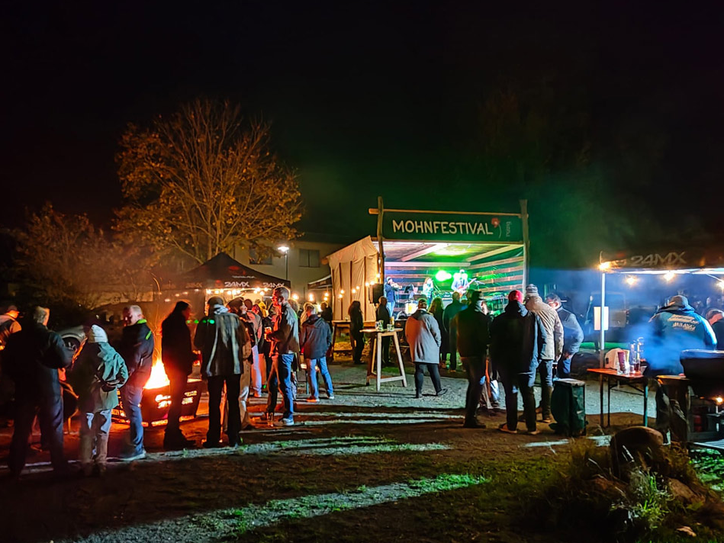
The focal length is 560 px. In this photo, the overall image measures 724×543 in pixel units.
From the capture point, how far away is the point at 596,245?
25045 millimetres

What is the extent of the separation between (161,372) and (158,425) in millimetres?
793

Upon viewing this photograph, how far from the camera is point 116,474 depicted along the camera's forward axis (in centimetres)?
574

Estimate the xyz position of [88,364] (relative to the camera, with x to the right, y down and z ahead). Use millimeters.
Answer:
(-2819, 960, 5617)

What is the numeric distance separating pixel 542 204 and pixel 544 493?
24.0 meters

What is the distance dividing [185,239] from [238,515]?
21695 mm

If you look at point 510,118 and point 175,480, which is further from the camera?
point 510,118

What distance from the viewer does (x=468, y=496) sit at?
17.0 ft

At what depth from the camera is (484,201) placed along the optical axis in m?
29.7

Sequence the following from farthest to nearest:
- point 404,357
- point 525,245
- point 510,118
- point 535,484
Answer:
point 510,118 > point 404,357 > point 525,245 > point 535,484

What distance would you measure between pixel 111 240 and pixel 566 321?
27.4 meters

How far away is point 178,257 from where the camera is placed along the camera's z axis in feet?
101

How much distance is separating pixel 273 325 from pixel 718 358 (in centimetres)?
619

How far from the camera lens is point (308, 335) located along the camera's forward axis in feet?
32.8

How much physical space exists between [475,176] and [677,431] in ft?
81.9

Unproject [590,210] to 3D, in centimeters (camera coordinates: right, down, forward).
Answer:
(1006, -269, 2573)

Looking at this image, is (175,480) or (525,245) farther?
(525,245)

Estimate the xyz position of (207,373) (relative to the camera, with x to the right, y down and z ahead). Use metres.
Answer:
(-1.88, 1.24, 6.71)

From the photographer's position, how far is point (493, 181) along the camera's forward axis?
1176 inches

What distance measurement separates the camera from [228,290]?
1628 cm

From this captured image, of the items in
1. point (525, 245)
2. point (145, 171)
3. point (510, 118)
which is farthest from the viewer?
point (510, 118)

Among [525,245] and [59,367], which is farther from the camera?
[525,245]

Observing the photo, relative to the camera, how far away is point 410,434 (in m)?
7.65
